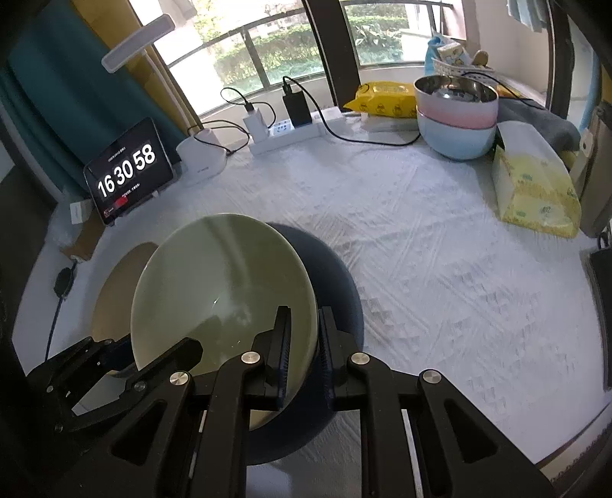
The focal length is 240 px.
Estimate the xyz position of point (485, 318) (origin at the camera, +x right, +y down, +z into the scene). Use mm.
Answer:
(154, 58, 148)

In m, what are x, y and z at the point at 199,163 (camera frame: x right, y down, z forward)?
(-0.210, -0.177, 0.427)

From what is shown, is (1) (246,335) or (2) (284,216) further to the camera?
(2) (284,216)

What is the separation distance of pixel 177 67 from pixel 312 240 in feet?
7.018

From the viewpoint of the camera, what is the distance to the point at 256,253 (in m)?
0.144

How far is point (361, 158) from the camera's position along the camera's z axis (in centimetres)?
31.8

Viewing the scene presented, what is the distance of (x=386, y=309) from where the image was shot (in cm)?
18.7

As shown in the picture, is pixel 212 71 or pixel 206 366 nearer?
pixel 206 366

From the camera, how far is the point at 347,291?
123 mm

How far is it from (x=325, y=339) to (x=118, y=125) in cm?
63.4

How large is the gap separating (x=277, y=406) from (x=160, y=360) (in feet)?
0.245

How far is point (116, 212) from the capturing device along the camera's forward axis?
43.8 cm

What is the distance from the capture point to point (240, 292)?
0.525 feet

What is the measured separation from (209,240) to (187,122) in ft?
1.381

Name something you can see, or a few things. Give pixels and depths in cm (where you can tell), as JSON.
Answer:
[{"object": "cream plate", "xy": [119, 291], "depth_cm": 28.5}, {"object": "dark blue plate", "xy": [337, 276], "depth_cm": 13.0}, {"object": "pale green bowl", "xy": [226, 291], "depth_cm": 16.1}, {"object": "tissue pack", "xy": [536, 192]}, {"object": "white tablecloth", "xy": [440, 268], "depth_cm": 19.0}]

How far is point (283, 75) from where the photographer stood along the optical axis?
1.511 metres

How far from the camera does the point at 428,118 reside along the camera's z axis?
0.226 m
